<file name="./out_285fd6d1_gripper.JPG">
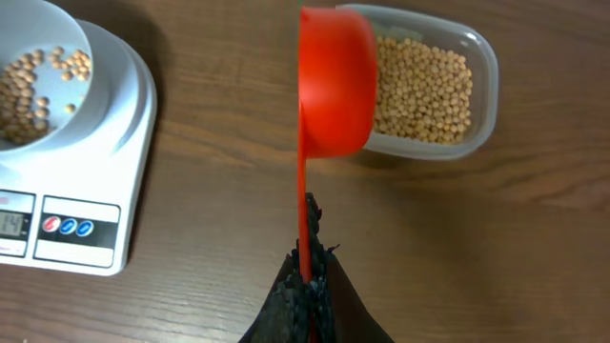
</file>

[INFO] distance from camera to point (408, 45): 0.27 meters
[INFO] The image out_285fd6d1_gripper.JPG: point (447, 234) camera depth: 0.30 meters
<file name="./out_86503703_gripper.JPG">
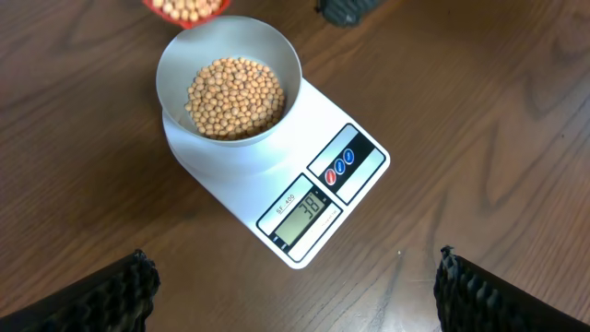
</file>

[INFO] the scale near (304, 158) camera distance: 0.30 meters
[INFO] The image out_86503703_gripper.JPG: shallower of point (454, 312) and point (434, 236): Point (454, 312)
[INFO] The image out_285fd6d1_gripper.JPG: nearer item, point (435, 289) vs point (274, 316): Point (274, 316)
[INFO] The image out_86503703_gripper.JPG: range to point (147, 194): 0.30 meters
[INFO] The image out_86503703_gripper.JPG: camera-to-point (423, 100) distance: 0.35 meters
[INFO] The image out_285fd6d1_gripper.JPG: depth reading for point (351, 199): 0.30 meters
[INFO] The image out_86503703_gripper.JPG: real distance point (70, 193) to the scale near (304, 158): 0.24 meters
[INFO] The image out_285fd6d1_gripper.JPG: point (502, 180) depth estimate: 0.32 meters
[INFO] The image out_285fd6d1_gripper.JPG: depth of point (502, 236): 0.31 meters
